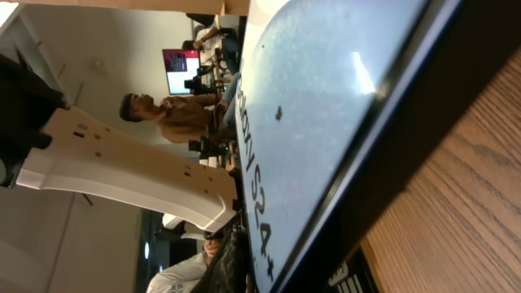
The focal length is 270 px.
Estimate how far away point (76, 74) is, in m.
3.457
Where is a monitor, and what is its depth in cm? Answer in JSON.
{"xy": [181, 59], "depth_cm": 243.1}
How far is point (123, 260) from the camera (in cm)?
340.4
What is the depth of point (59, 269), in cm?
309.9
